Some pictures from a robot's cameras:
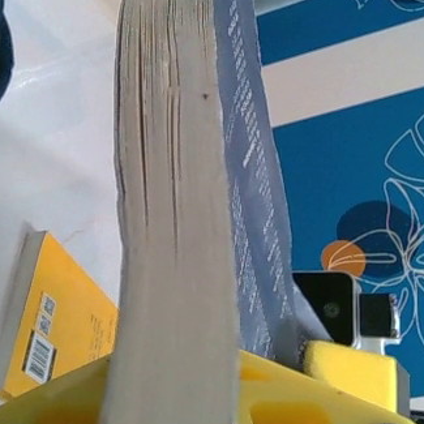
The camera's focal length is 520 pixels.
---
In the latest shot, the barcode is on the left.
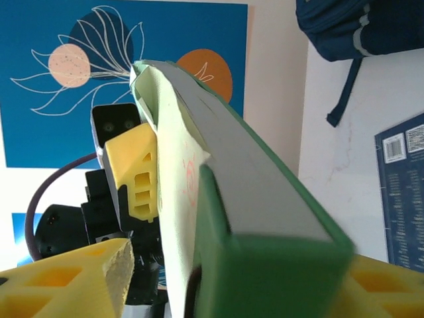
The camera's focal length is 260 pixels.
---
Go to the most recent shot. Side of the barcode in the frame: right.
